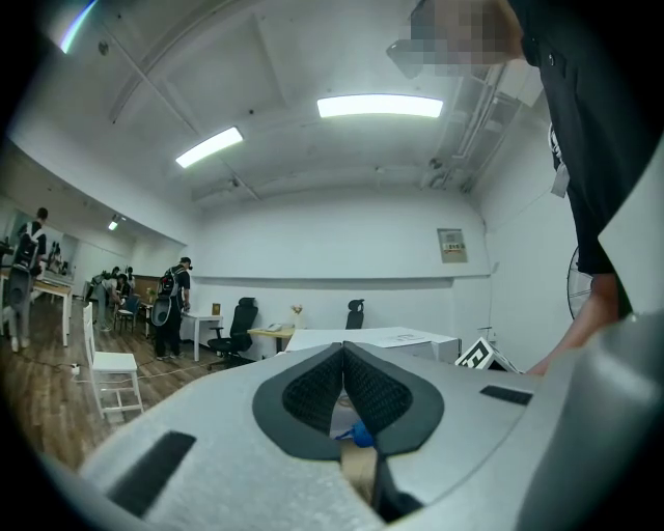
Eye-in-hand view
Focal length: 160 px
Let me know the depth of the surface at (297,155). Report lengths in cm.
211.0
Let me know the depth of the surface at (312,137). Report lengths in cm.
184.4
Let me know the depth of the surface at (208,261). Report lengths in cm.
263.2
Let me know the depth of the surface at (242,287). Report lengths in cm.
245.1
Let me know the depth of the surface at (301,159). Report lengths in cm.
218.5
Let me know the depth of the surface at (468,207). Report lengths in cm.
215.0
